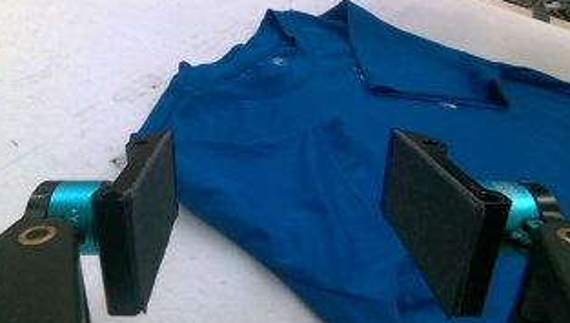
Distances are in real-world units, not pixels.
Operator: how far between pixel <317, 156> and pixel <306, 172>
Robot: 1.6 centimeters
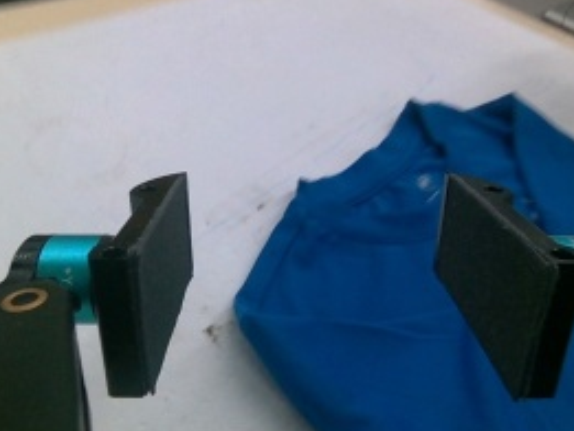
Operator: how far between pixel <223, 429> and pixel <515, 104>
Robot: 28.8 centimeters
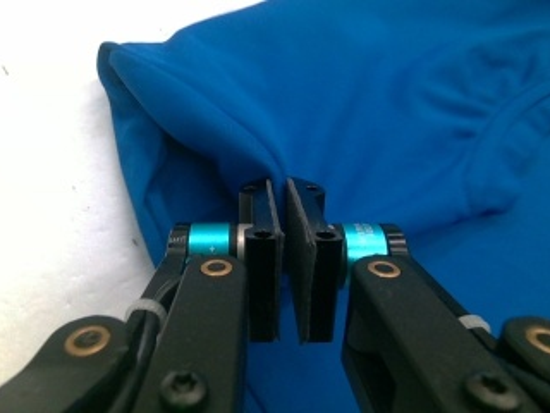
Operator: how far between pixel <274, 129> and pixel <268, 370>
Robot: 8.1 centimeters
